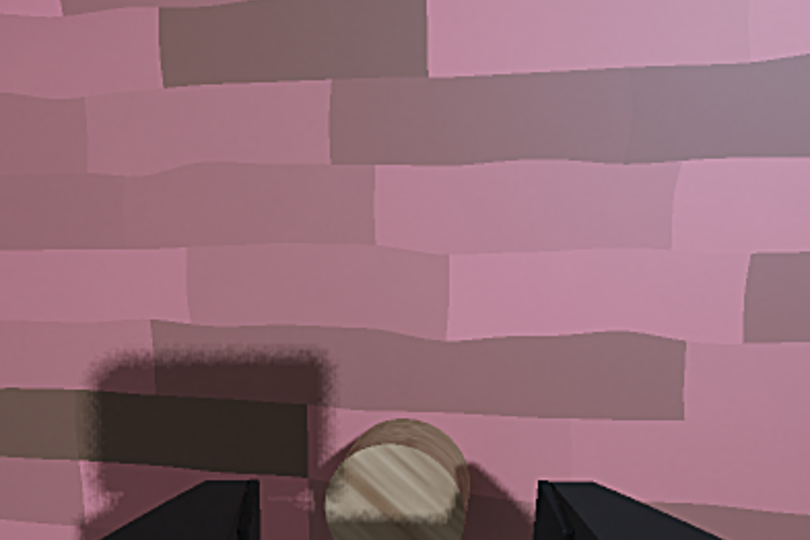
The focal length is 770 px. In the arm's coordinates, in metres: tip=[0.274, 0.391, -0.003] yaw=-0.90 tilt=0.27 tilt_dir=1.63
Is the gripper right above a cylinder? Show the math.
Cylinder: at (398, 499)
Spot straight below the gripper: (435, 411)
Gap right in the picture ≈ -0.006 m
Gap up in the picture ≈ -0.016 m
Picture right, in the arm's axes = (cos(yaw), sin(yaw)) = (cos(-0.90), sin(-0.90)) = (0.622, -0.783)
Picture up, in the arm's axes = (-sin(yaw), cos(yaw)) = (0.783, 0.622)
Move = gap right × picture right + gap up × picture up = -0.006 × (0.622, -0.783) + (-0.016) × (0.783, 0.622) = (-0.016, -0.005) m
New position = tip + move = (0.274, 0.391) + (-0.016, -0.005) = (0.258, 0.386) m
Length of the move = √((-0.016)² + (-0.005)²) = 0.017 m
Lined up (within 0.02 m)? 0.017 < 0.02, so yes
